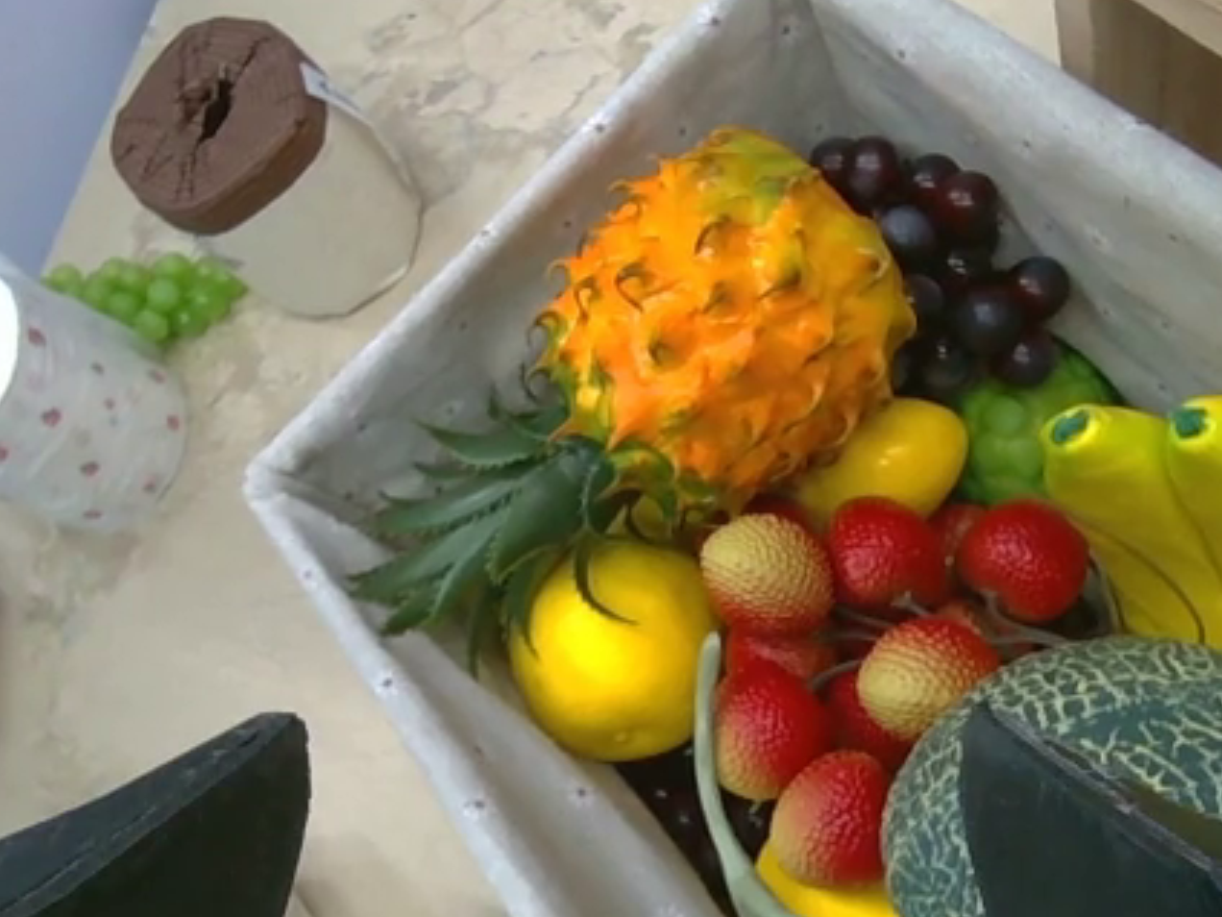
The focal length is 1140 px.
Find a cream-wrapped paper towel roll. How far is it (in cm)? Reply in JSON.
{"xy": [12, 393], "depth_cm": 54.2}
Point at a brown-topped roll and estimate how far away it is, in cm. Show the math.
Position in the image: (217, 131)
Endpoints: (141, 202), (296, 47)
Apparent size = √((296 − 141)² + (202 − 47)²) = 219 px
Physical size ≈ 10.4 cm
Depth = focal length × physical size / apparent size = 1140 × 10.4 / 219 = 54.1 cm
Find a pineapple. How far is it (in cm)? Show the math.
Position in the image: (716, 341)
Endpoints: (392, 634), (846, 208)
Apparent size = √((846 − 392)² + (634 − 208)²) = 623 px
Physical size ≈ 17.8 cm
Depth = focal length × physical size / apparent size = 1140 × 17.8 / 623 = 32.6 cm
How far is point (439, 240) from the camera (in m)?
0.605
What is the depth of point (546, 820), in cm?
31.6
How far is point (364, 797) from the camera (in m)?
0.534
